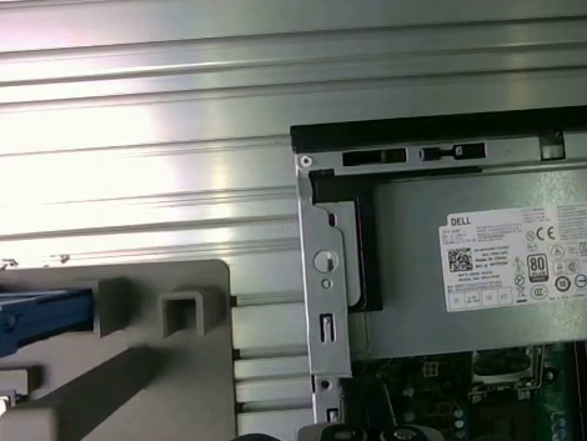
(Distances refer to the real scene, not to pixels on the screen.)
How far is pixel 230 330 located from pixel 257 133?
14.9 cm

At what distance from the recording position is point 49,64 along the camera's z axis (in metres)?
0.391

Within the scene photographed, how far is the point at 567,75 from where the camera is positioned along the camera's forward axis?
1.191 feet

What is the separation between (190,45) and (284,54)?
0.238 feet

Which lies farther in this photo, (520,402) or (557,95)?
(557,95)

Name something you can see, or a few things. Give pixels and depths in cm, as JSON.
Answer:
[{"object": "case wall", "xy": [505, 262], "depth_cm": 21.0}, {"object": "grey fixture", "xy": [118, 381], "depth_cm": 32.2}]

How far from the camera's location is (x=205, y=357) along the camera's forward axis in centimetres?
37.0

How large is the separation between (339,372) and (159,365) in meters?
0.214

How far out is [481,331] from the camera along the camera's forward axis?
0.210 meters

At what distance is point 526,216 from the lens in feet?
0.689

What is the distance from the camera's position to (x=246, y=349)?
1.224 ft

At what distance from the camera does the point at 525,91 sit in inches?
14.37

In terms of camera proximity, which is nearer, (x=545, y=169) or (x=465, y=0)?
(x=545, y=169)

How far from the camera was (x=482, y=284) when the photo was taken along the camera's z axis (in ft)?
0.690

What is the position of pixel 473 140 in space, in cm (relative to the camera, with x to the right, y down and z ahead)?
(7.6, -3.4, 20.3)

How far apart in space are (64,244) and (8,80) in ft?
0.441

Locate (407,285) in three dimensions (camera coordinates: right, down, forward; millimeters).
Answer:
(50, 28, 212)

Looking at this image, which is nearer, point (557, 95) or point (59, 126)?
point (557, 95)
